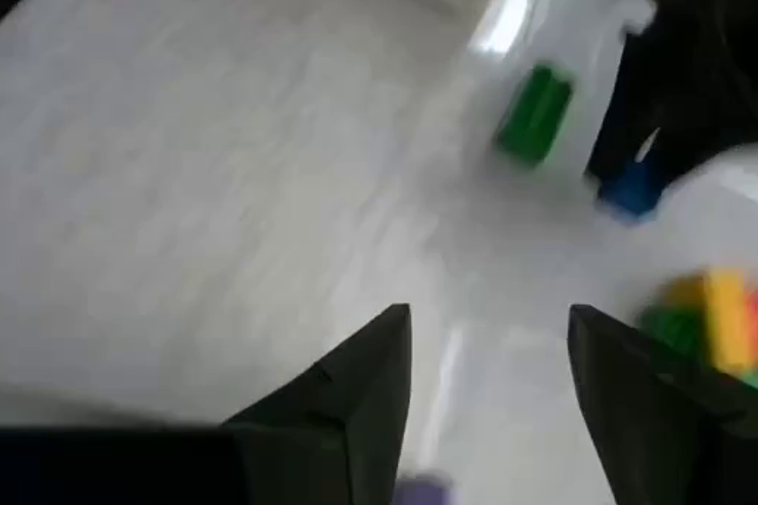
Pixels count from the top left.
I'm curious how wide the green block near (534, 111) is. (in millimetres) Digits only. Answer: 30
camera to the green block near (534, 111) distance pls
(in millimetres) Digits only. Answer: 292
